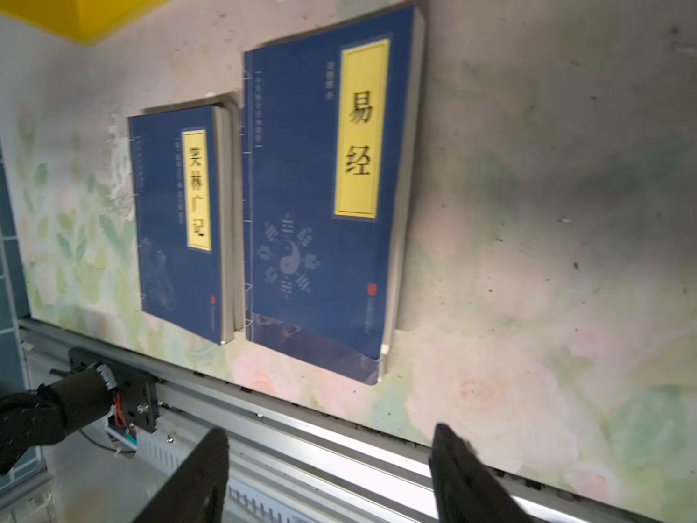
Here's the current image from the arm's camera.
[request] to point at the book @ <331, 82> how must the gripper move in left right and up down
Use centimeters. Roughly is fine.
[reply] right by 1 centimeter, up by 9 centimeters
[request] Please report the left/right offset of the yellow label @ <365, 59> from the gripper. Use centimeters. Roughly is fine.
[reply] right by 3 centimeters
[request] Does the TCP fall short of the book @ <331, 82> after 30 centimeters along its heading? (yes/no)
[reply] no
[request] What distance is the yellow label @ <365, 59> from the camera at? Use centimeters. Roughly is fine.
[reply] 18 centimeters
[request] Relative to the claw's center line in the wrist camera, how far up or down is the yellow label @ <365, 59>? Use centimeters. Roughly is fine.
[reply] up by 10 centimeters
